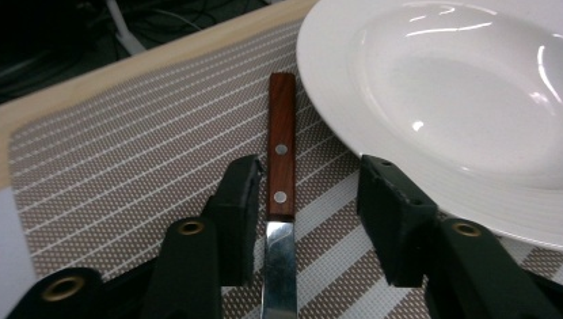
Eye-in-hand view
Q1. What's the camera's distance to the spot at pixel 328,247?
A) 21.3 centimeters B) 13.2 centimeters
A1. B

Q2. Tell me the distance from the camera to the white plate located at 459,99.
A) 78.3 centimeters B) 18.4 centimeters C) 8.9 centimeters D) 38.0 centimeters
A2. B

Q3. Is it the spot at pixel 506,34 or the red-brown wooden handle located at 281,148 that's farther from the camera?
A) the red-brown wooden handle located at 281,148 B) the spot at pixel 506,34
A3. B

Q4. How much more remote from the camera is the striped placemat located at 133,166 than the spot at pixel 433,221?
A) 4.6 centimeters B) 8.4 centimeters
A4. B

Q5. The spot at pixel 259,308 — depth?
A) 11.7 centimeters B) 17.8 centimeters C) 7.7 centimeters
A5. A

